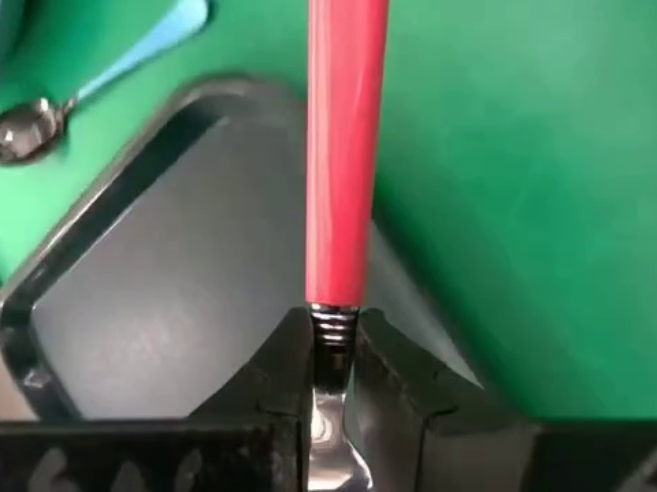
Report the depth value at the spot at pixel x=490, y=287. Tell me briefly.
About 22.0 cm from the camera.
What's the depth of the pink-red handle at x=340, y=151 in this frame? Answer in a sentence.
The depth is 8.3 cm.
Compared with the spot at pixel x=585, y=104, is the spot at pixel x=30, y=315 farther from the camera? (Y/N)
Y
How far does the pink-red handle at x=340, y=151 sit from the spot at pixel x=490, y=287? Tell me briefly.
Around 16.1 cm, point to point.
